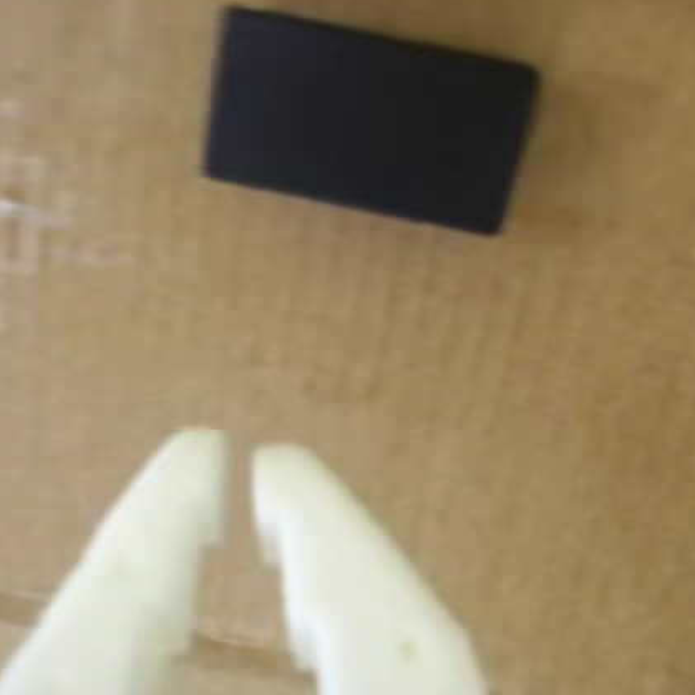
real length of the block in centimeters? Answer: 3.5 cm.
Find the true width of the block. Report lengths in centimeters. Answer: 1.9 cm.
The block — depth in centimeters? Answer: 15.7 cm.
